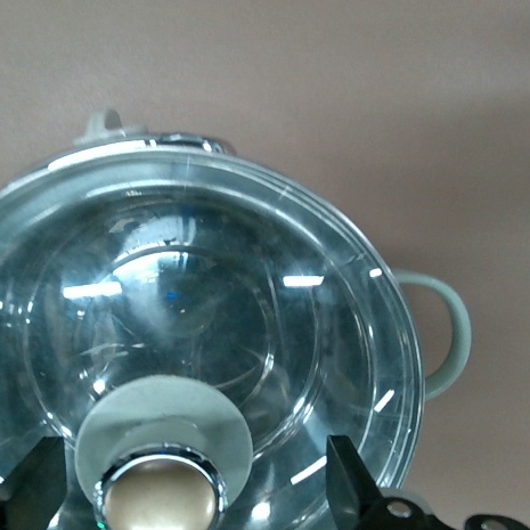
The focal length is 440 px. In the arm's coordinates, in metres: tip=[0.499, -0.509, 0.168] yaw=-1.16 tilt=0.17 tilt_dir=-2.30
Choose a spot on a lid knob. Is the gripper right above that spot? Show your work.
Lid knob: pixel (159, 502)
Where the gripper would land: (196, 445)
Error right in the image ~ -0.013 m
Error up in the image ~ -0.004 m
Image right, in the arm's axes = (cos(yaw), sin(yaw)) = (cos(-1.16), sin(-1.16)) = (0.399, -0.917)
Image up, in the arm's axes = (-sin(yaw), cos(yaw)) = (0.917, 0.399)
Move = error right * image right + error up * image up = -0.013 * (0.399, -0.917) + (-0.004) * (0.917, 0.399) = (-0.009, 0.010) m
Target = tip + move = (0.499, -0.509) + (-0.009, 0.010) = (0.490, -0.499) m
Distance to move = sqrt((-0.009)**2 + 0.010**2) = 0.013 m
Lined up (within 0.02 m)? 0.013 < 0.02, so yes
